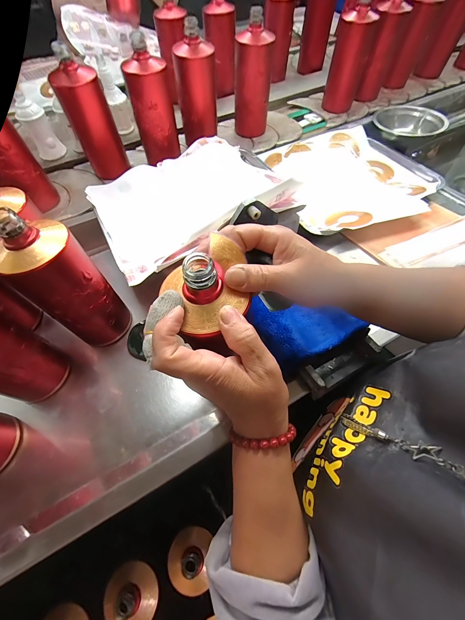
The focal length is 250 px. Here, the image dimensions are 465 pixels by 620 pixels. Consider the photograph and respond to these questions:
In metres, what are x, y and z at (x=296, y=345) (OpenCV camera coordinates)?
(0.081, 0.045, 0.324)

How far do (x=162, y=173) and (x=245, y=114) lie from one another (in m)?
0.280

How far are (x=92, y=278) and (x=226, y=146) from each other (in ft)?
1.436

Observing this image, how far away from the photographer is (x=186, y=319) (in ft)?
0.683

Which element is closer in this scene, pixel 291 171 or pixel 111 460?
pixel 111 460

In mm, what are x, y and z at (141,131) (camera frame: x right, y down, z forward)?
(-192, -377, 538)

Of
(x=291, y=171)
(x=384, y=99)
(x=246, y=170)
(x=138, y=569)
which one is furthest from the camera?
(x=384, y=99)

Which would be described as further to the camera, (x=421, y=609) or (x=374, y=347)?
(x=374, y=347)

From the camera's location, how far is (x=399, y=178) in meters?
0.566

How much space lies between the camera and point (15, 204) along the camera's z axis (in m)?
0.320

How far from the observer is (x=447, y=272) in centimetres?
26.3

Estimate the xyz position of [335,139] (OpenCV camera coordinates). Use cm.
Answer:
(25.7, -42.6, 63.5)

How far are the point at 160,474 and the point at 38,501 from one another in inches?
5.93

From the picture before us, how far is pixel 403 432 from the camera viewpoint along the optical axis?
0.650 feet

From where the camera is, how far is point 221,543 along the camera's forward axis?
0.239 meters

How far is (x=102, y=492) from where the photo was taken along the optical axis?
0.291 meters

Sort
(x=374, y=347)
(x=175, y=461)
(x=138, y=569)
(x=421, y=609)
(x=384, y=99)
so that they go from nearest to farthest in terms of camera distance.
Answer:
(x=421, y=609) → (x=175, y=461) → (x=374, y=347) → (x=138, y=569) → (x=384, y=99)

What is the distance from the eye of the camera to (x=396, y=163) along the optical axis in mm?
614

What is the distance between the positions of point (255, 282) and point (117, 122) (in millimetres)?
680

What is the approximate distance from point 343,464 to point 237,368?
0.367 ft

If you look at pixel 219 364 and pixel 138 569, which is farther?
pixel 138 569

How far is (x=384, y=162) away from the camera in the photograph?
2.012 feet

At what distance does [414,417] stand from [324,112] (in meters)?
0.834
